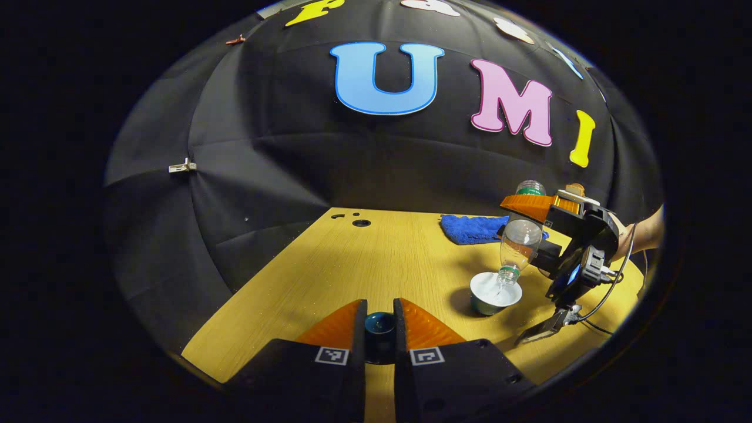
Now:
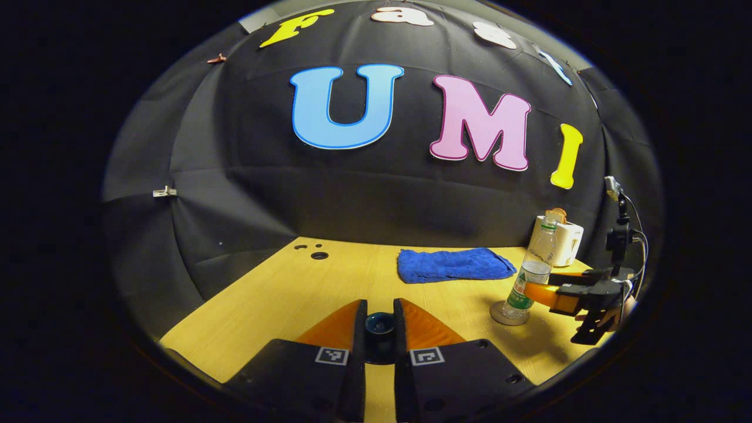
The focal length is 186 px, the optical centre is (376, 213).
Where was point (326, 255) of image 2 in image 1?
[368, 222]
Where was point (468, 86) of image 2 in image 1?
[500, 69]
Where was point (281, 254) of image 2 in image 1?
[318, 224]
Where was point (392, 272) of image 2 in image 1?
[440, 235]
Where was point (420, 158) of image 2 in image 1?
[462, 128]
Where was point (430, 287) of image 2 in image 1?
[481, 248]
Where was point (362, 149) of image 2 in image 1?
[409, 116]
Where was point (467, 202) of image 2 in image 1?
[502, 172]
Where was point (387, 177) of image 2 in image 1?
[432, 144]
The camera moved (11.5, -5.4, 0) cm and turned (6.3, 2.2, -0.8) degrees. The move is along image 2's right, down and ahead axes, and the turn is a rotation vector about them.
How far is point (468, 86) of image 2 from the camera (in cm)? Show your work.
In image 1: (500, 69)
Lens distortion: too large to triangulate
Estimated depth: about 37.1 cm
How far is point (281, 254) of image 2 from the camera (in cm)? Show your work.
In image 1: (318, 224)
Lens distortion: too large to triangulate
Estimated depth: about 53.5 cm
